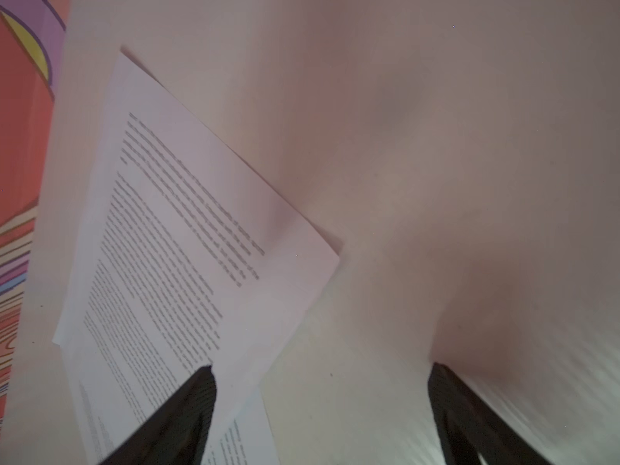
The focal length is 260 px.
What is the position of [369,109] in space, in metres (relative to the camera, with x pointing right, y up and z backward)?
(0.024, 0.046, -0.103)

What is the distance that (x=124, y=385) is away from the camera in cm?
24.2

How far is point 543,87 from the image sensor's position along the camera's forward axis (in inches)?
2.96

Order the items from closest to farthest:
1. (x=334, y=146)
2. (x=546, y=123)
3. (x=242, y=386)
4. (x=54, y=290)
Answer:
(x=546, y=123)
(x=334, y=146)
(x=242, y=386)
(x=54, y=290)

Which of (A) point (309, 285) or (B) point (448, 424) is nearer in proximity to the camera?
(B) point (448, 424)

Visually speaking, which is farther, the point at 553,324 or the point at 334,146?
the point at 334,146

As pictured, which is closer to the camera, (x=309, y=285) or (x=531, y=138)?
(x=531, y=138)

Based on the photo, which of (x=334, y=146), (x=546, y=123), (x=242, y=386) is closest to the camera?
(x=546, y=123)

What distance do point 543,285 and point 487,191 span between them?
3.3 cm

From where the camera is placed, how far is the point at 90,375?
279 mm

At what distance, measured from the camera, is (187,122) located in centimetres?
16.1

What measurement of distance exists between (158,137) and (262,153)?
0.09 meters

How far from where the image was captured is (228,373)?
0.16 meters

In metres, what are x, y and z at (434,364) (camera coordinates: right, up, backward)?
(0.046, -0.046, -0.095)

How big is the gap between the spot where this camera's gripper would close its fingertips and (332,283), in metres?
0.04

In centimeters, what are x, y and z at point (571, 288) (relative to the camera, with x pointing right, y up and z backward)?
(8.0, -1.6, -7.6)

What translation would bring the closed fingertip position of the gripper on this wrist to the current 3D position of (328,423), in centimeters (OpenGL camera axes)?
(0.7, -3.9, -3.4)

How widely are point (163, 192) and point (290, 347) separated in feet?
0.42

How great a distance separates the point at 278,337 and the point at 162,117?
14.9 cm

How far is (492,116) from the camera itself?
0.270ft

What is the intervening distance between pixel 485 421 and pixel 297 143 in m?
0.11

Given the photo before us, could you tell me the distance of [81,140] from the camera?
237mm

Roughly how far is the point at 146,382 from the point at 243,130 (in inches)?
8.31

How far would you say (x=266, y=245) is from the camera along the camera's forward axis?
0.451 feet

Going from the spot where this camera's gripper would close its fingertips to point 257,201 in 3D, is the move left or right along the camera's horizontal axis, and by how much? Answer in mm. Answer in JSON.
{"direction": "left", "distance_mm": 30}

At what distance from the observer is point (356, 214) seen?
0.11 meters

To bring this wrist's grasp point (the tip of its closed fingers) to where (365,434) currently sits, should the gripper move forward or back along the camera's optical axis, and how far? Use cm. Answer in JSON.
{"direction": "forward", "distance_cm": 2.4}
